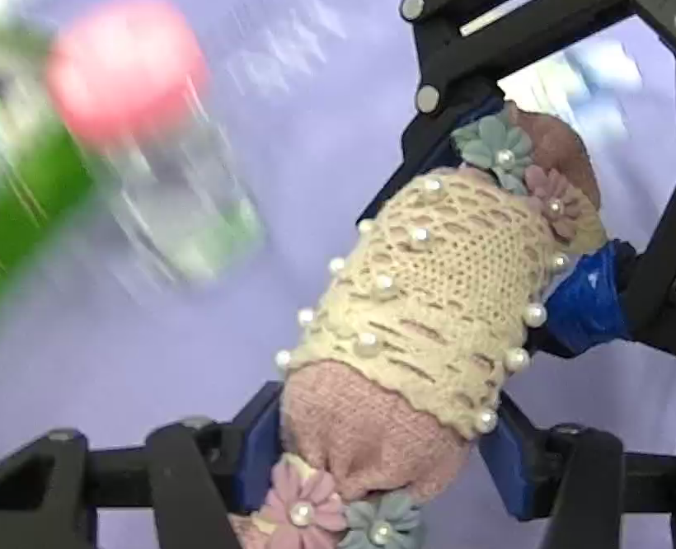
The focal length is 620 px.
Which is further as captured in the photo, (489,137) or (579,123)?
(579,123)

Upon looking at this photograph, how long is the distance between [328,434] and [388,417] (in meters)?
0.015

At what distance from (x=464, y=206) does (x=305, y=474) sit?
0.069 metres

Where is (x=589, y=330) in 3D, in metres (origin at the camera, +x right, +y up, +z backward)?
(0.063, -0.015, -0.145)

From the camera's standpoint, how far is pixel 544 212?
0.144 meters

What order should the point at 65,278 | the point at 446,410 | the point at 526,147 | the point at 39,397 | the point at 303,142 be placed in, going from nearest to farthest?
the point at 446,410, the point at 526,147, the point at 39,397, the point at 65,278, the point at 303,142

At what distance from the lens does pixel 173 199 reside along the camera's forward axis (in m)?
0.279

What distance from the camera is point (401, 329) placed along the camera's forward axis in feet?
0.401

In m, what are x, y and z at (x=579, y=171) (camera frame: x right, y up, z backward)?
(0.064, 0.027, -0.153)

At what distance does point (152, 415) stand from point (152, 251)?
0.281 feet

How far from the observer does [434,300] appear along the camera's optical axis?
0.125m

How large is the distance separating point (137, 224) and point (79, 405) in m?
0.095

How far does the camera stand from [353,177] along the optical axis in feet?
1.130

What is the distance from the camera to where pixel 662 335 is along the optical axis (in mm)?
134

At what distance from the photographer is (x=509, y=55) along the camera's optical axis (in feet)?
0.499

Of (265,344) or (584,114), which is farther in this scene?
(584,114)

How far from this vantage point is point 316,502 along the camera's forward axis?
0.126m

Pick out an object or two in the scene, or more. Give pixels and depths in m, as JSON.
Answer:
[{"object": "blurred jar", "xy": [155, 162], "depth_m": 0.263}, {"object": "purple cloth", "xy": [114, 360], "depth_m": 0.298}]
